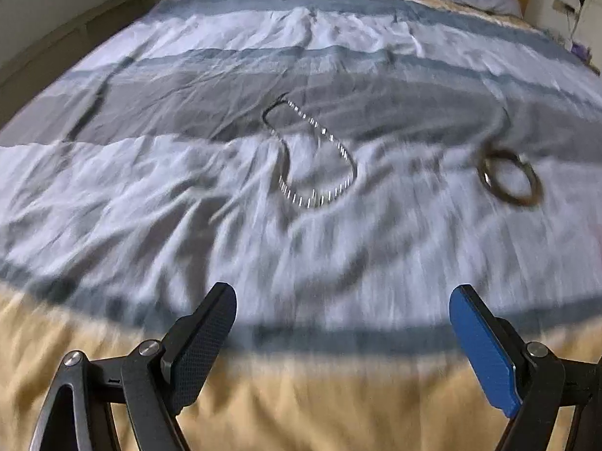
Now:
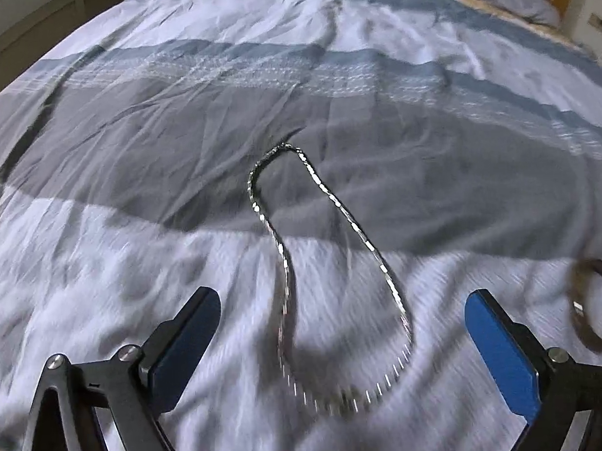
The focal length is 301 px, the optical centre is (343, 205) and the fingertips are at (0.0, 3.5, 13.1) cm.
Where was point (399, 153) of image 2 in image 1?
[350, 98]
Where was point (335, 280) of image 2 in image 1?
[311, 149]
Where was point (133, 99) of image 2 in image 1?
[175, 85]
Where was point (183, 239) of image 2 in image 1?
[224, 144]
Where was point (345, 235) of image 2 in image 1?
[316, 133]
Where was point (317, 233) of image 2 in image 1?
[301, 133]
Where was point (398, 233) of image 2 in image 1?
[348, 132]
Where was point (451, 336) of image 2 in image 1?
[379, 173]
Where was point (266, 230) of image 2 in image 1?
[272, 134]
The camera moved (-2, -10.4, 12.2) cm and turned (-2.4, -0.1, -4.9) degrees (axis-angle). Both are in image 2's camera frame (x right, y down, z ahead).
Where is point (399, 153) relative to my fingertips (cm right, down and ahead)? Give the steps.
Same point in image 1: (350, 98)
Lens distortion: too large to triangulate
Estimated depth ≈ 21.7 cm
Right of the camera = (x − centre x) × depth ÷ focal length = (399 − 343) × 21.7 ÷ 301 = 4.0 cm
Down from the camera = (y − centre y) × depth ÷ focal length = (153 − 205) × 21.7 ÷ 301 = -3.7 cm
Offset = (right, down, depth) − fingertips = (4.0, -3.7, 21.7) − (0.0, 3.5, 13.1) = (4.0, -7.2, 8.6) cm
If I closed now, would that point be between the fingertips? no
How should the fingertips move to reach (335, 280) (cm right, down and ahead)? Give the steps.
Same point in image 1: (311, 149)
Lens distortion: small
Corrected for the turn = (311, 149) rotated by (2.4, 0.1, 4.9) degrees = (317, 133)
Parallax in y = 133 − 280 = -147 px
Pixels from centre = 133 − 205 = -72 px
Depth = (focal length × move down − pixels from centre × move ahead) ÷ parallax = (301 × (-10.4) − (-72) × 12.2) ÷ (-147) = (-3130.4 − (-878.4)) ÷ (-147) = -2252 ÷ (-147) = 15.3 cm
Right of the camera = (x − centre x) × depth ÷ focal length = (335 − 343) × 15.3 ÷ 301 = -0.4 cm
Down from the camera = (y − centre y) × depth ÷ focal length = (280 − 205) × 15.3 ÷ 301 = 3.8 cm
Offset = (right, down, depth) − fingertips = (-0.4, 3.8, 15.3) − (0.0, 3.5, 13.1) = (-0.4, 0.3, 2.2) cm
If I closed now, would that point be between the fingertips? no
